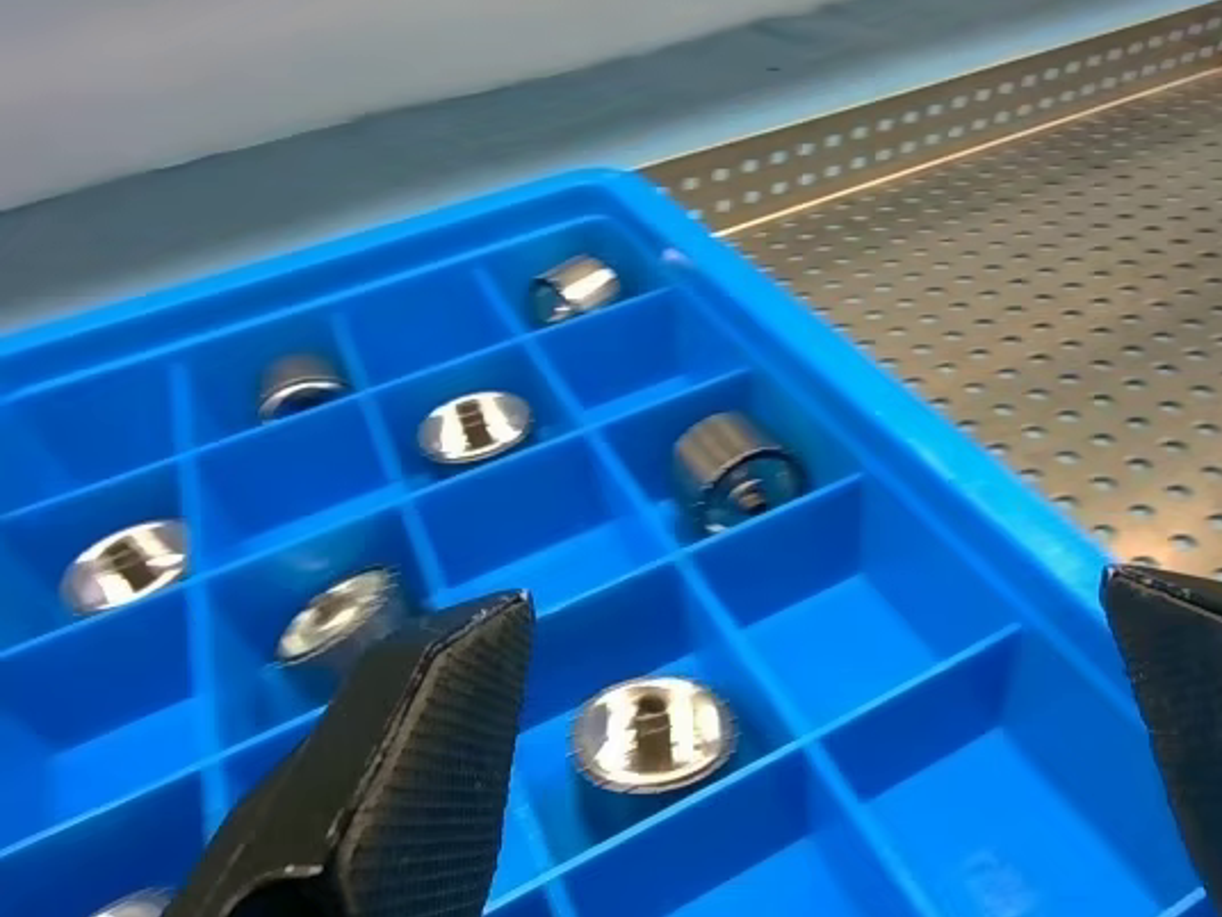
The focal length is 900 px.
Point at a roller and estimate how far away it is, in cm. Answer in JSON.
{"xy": [653, 733], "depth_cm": 18.5}
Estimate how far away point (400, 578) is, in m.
0.226
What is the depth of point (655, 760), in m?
0.180
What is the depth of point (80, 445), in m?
0.294
